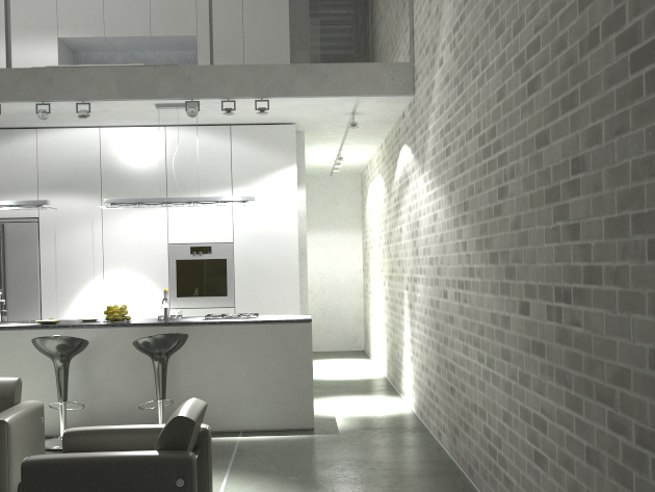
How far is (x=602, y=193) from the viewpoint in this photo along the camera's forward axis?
3.38m

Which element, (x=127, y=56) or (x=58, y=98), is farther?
(x=127, y=56)

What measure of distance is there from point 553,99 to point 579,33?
16.4 inches

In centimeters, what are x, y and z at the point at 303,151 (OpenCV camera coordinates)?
(-28, -108, 1066)

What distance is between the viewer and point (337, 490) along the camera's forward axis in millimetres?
5849

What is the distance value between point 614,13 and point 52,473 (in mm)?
3209

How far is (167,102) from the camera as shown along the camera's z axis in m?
8.66

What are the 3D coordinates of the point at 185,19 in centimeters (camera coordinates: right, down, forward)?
(-185, -294, 1213)

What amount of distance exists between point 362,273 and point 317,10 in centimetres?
464

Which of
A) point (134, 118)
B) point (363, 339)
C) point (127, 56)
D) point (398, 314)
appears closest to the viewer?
point (134, 118)

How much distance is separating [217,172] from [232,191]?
0.27 metres

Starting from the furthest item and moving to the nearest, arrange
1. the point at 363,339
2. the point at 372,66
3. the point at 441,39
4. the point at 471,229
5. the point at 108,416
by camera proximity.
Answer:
the point at 363,339 → the point at 372,66 → the point at 108,416 → the point at 441,39 → the point at 471,229

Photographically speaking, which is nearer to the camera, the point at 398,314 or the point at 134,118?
the point at 134,118

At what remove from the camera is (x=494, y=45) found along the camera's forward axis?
5161 millimetres

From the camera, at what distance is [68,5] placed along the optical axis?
1208cm

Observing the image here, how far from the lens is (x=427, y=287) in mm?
7922

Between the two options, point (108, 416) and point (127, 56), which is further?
point (127, 56)

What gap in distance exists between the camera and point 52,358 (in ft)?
24.6

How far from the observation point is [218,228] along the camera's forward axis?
9.96 metres

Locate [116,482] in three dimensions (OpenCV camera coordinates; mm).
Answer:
(-1014, 1136, 4392)

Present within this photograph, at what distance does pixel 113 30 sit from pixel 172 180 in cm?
319

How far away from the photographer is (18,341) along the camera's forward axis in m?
7.99

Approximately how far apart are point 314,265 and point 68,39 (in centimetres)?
562
